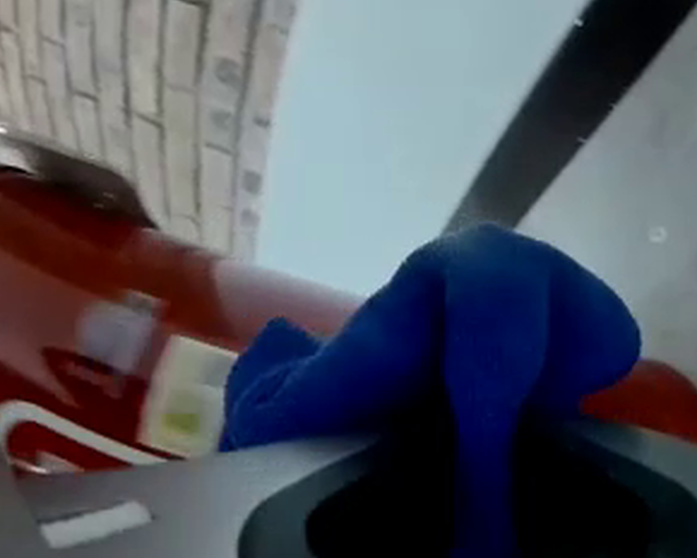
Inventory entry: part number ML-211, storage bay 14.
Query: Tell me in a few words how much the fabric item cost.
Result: Can't tell from the photo
Query: Estimate how far from the lens the cloth seen at (479,349) is. No need to be exact.
Result: Approximately 9 cm.
Query: Find the depth of the spot at pixel (292,121). No need to be exact.
Result: Around 43 cm.
Query: Straight-line distance, the cloth seen at (479,349) to the spot at pixel (602,191)? No need to be exact.
Result: Around 28 cm, point to point.
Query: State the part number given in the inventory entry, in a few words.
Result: ML-211
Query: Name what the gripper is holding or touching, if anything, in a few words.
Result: A blue cloth
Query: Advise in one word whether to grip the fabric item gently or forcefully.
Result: Gently
